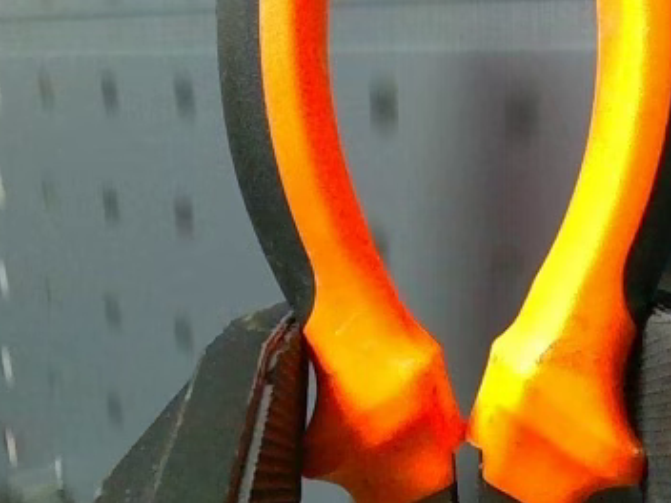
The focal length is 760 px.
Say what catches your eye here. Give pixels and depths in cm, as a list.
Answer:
- pliers [591,223]: 7.9 cm

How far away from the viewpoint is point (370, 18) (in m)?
0.14

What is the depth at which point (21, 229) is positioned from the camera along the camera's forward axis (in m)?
0.20

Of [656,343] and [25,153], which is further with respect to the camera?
[25,153]

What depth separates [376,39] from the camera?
137mm

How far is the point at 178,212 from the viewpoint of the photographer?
16.6 centimetres

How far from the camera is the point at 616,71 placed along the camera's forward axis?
7.7cm

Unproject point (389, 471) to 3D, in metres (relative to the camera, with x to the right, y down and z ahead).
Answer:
(0.006, 0.025, 0.085)

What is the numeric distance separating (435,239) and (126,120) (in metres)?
0.08

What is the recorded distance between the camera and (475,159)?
12.9 centimetres

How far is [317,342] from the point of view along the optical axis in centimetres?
8.3

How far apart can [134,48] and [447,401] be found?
0.12 m

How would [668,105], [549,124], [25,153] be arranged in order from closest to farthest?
[668,105] → [549,124] → [25,153]

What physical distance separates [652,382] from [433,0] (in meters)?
0.08

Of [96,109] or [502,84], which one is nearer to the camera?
[502,84]

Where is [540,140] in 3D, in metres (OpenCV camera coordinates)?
(0.034, -0.018, 0.122)

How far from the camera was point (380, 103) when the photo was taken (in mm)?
139

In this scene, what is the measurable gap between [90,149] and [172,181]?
0.03 meters
